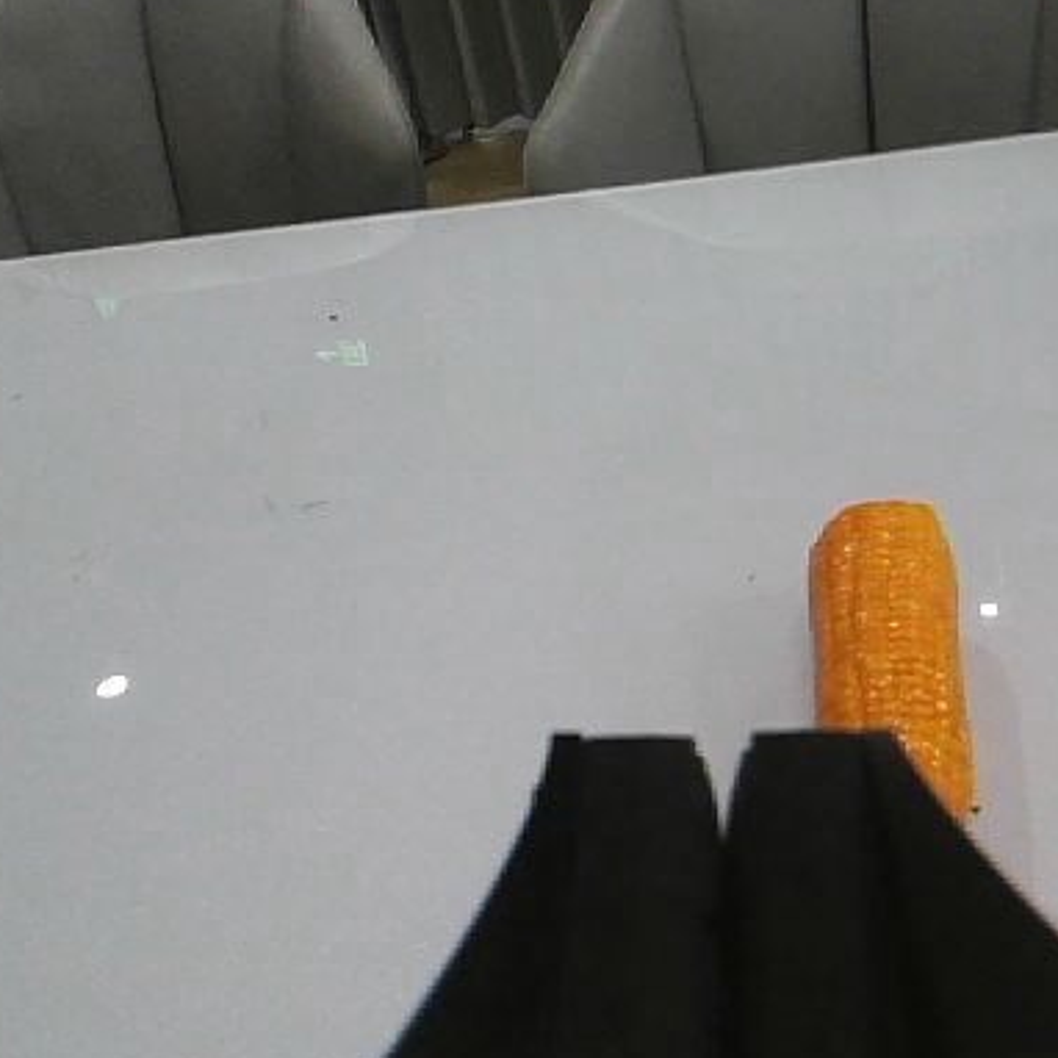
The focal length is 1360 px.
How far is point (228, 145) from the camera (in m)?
1.182
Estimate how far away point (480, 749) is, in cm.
40.3
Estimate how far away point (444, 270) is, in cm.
79.0
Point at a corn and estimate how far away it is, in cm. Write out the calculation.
Location: (893, 641)
Edge pixels: (814, 672), (966, 658)
Span in the image = sqrt((966 - 814)**2 + (672 - 658)**2) = 153 px
Real span ~ 4.0 cm
Depth = focal length * real span / span in the image = 1360 * 4.0 / 153 = 35.6 cm
